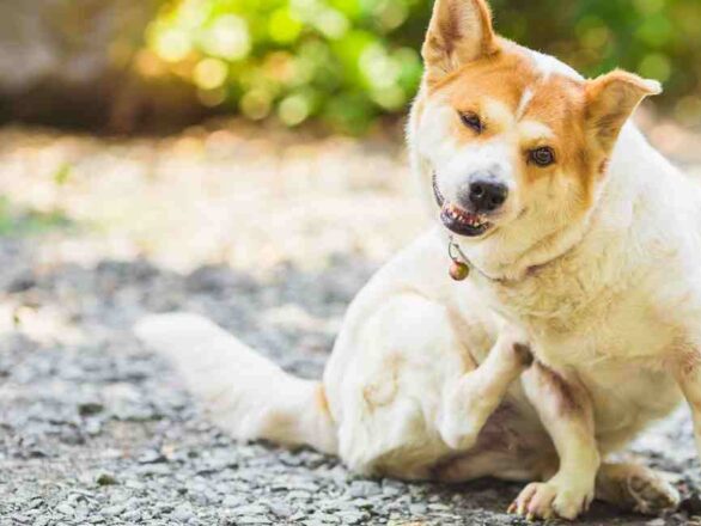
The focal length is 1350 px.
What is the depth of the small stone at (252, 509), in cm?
357.0
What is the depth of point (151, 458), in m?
4.051
